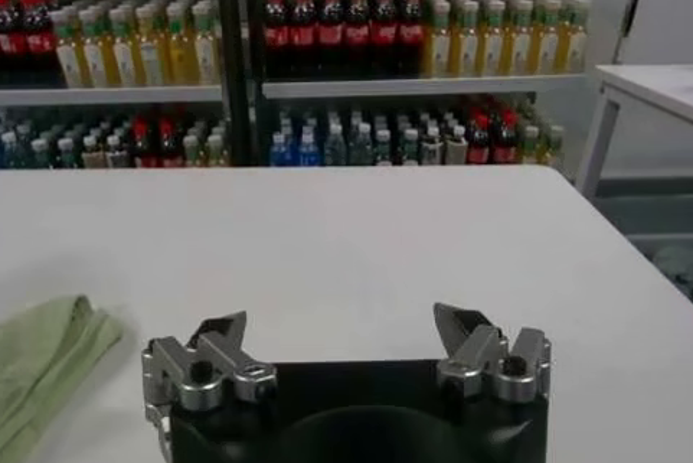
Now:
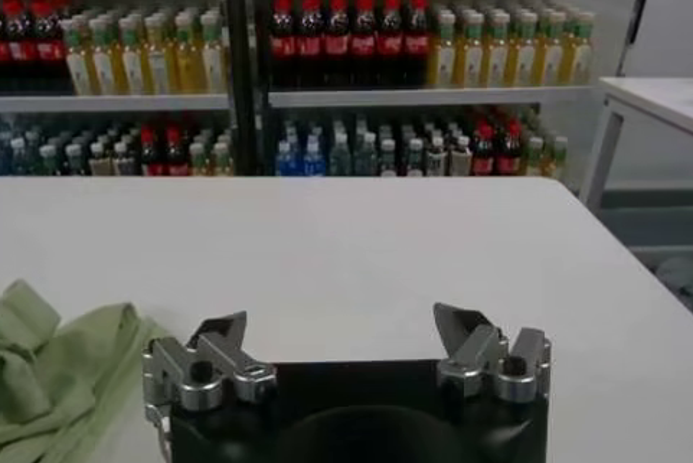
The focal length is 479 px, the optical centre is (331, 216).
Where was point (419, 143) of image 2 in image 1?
[415, 133]
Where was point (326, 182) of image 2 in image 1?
[322, 172]
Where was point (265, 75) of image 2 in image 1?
[259, 66]
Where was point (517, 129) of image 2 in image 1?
[513, 118]
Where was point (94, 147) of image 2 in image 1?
[86, 141]
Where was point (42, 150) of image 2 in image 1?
[34, 144]
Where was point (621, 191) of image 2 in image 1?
[617, 179]
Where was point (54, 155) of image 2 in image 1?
[46, 148]
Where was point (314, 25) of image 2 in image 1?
[308, 14]
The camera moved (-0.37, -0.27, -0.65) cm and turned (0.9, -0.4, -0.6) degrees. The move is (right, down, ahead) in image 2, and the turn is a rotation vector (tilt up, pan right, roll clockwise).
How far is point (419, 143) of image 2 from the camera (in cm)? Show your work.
Same point in image 1: (415, 133)
Lens distortion: small
Corrected for the turn = (415, 133) rotated by (-0.9, 0.4, 0.6) degrees = (419, 142)
Disparity in y = 142 - 143 = -1 px, too small to triangulate
Estimated depth: about 138.0 cm
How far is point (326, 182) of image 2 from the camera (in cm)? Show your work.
Same point in image 1: (322, 172)
Lens distortion: small
Corrected for the turn = (322, 172) rotated by (-0.9, 0.4, 0.6) degrees = (326, 180)
Disparity in y = 180 - 182 = -2 px, too small to triangulate
Estimated depth: about 62.4 cm
